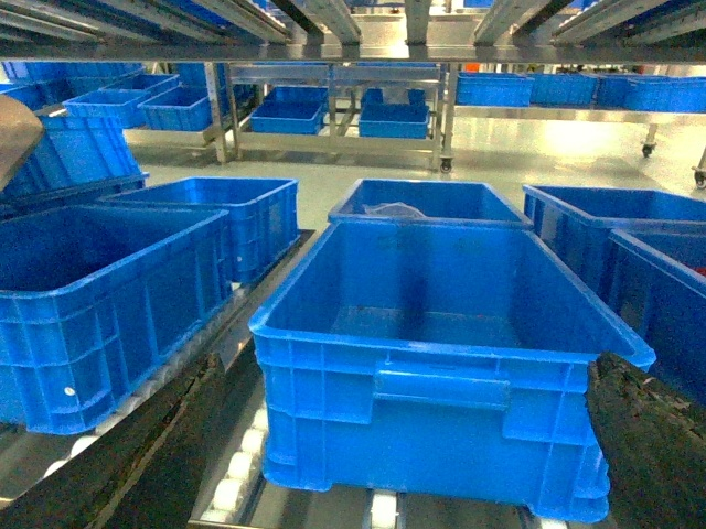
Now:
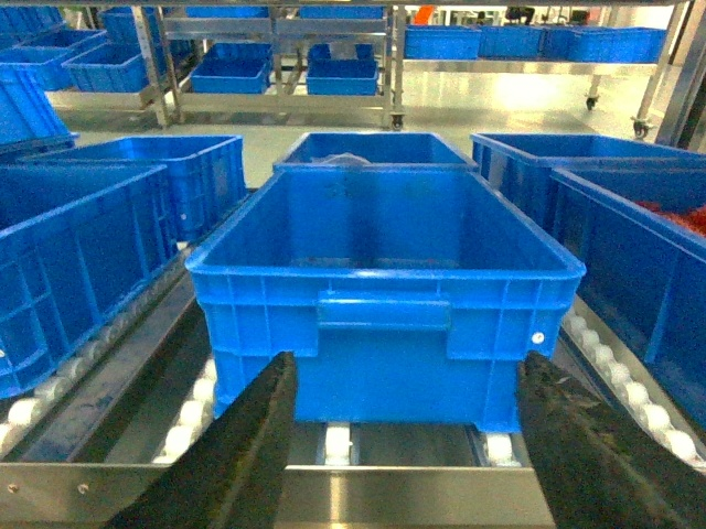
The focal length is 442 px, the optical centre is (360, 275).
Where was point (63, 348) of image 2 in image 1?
[124, 388]
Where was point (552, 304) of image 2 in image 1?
hidden
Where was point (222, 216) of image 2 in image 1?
[274, 258]
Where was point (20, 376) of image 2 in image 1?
[85, 414]
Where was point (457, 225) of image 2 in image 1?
[509, 282]
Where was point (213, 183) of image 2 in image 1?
[268, 226]
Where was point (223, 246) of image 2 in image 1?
[282, 304]
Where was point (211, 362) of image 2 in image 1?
[261, 413]
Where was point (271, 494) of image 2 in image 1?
on the gripper
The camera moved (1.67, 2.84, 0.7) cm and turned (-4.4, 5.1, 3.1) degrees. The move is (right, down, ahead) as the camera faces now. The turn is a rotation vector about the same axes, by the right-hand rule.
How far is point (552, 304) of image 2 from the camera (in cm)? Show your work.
Same point in image 1: hidden, so can't triangulate
Depth by eye: about 34.3 cm
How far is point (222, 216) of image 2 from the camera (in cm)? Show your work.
Same point in image 1: (274, 258)
Lens distortion: small
Corrected for the turn = (274, 258) rotated by (4.4, -5.1, -3.1) degrees = (230, 229)
Disparity in y = 229 - 216 = 13 px
Pixels from centre = 229 - 275 = -46 px
Depth = (focal length * move down - pixels from centre * move ahead) / disparity = (442 * 2.84 - (-46) * 0.7) / 13 = (1255.28 - (-32.2)) / 13 = 1287.48 / 13 = 99.0 cm
